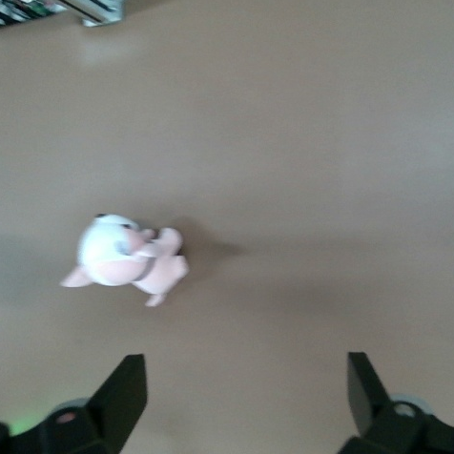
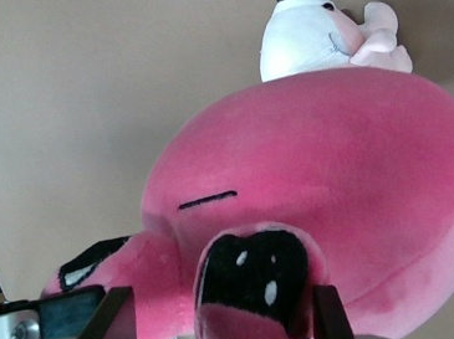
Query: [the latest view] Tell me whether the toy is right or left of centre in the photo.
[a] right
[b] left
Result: a
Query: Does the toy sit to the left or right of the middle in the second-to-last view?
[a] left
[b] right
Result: a
